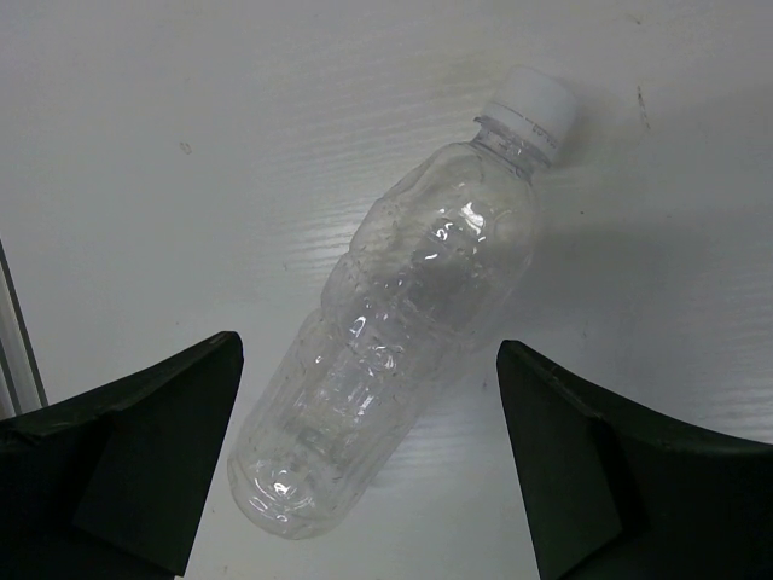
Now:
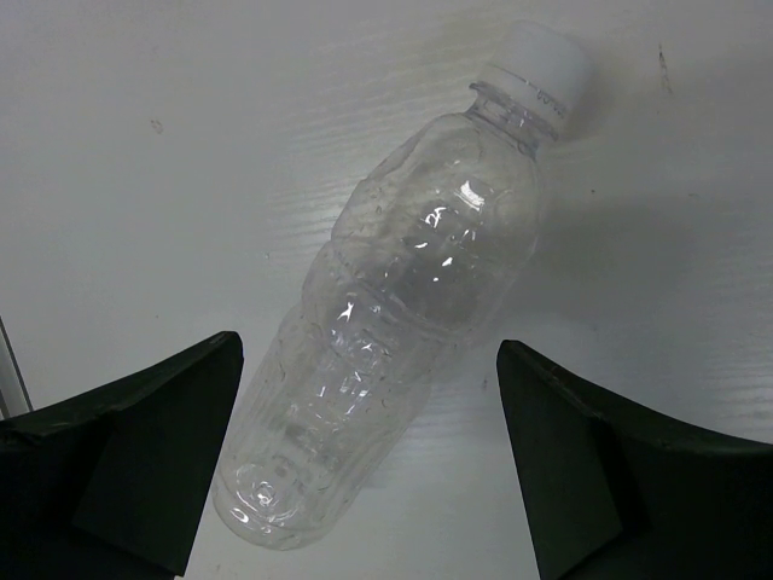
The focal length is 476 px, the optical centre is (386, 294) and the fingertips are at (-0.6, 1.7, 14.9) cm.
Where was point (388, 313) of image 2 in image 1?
[401, 315]
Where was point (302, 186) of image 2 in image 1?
[317, 204]
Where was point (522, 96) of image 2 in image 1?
[519, 128]
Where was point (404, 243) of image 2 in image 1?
[416, 254]
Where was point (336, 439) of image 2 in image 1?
[350, 432]
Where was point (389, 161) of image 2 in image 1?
[403, 183]
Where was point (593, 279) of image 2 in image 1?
[583, 290]
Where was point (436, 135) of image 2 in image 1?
[444, 161]
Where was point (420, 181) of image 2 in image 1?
[429, 201]
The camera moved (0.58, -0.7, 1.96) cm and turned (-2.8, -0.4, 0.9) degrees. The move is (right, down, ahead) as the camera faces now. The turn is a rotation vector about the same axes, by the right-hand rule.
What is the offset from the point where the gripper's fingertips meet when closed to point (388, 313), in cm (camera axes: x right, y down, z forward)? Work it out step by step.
Match in image 1: (401, 315)
Lens distortion: small
With the camera's turn undone = (401, 315) rotated by (2.8, 0.4, -0.9) degrees = (404, 291)
Shift in y = 291 - 313 = -22 px
Pixels from centre = 291 - 294 = -3 px
Depth = (focal length * move down - pixels from centre * move ahead) / shift = (476 * (-0.7) - (-3) * 1.96) / (-22) = (-333.2 - (-5.88)) / (-22) = -327.32 / (-22) = 14.9 cm
Right of the camera = (x - centre x) * depth / focal length = (388 - 386) * 14.9 / 476 = 0.1 cm
Down from the camera = (y - centre y) * depth / focal length = (313 - 294) * 14.9 / 476 = 0.6 cm
Offset = (right, down, depth) - fingertips = (0.1, 0.6, 14.9) - (-0.6, 1.7, 14.9) = (0.7, -1.1, 0.0) cm
Between the fingers? maybe
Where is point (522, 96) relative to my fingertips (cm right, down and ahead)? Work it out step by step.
Match in image 1: (519, 128)
Lens distortion: small
With the camera's turn undone = (519, 128) rotated by (2.8, 0.4, -0.9) degrees = (522, 99)
Shift in y = 99 - 96 = 3 px, too small to triangulate
Depth by eye ≈ 13.6 cm
Right of the camera = (x - centre x) * depth / focal length = (522 - 386) * 13.6 / 476 = 3.9 cm
Down from the camera = (y - centre y) * depth / focal length = (96 - 294) * 13.6 / 476 = -5.7 cm
Offset = (right, down, depth) - fingertips = (3.9, -5.7, 13.6) - (-0.6, 1.7, 14.9) = (4.5, -7.4, -1.3) cm
Between the fingers? no
